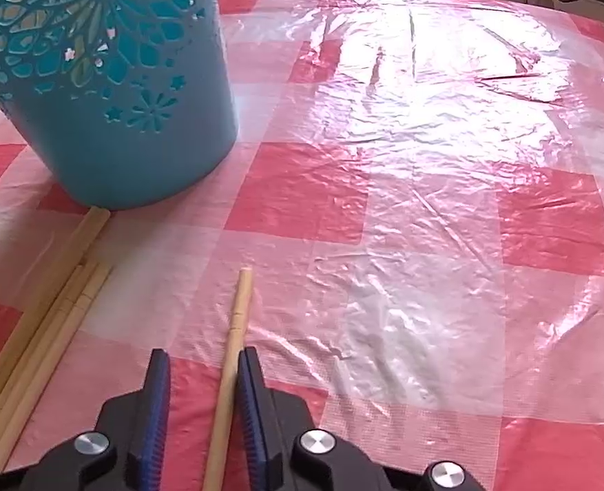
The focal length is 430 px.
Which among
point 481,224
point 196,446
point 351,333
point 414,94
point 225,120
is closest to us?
point 196,446

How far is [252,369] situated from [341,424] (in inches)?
1.29

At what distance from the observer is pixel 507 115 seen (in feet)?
0.654

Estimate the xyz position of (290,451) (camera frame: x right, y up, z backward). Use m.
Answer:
(-0.001, -0.042, -0.081)

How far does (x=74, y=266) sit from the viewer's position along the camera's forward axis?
0.538ft

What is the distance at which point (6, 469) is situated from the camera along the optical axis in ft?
0.348

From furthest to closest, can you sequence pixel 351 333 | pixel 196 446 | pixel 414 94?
pixel 414 94
pixel 351 333
pixel 196 446

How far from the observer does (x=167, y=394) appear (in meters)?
0.105

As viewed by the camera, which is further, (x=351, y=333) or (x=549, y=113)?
(x=549, y=113)

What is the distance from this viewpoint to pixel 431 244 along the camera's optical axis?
0.509ft

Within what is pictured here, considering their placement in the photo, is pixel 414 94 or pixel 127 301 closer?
pixel 127 301

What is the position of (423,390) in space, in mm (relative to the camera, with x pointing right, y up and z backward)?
(38, -43, -120)

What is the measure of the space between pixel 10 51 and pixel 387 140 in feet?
0.537

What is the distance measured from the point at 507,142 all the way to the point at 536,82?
72 mm

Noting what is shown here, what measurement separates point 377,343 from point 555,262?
0.079 meters

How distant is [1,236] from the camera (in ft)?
0.598

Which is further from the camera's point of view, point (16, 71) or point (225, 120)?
point (225, 120)

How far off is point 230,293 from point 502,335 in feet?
0.318

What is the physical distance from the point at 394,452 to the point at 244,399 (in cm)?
4.6

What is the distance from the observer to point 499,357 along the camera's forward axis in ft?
0.403

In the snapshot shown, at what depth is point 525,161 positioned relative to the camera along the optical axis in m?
0.177

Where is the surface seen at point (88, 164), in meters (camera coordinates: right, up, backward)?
(-0.088, 0.035, -0.160)

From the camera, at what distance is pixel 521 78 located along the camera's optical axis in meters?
0.220
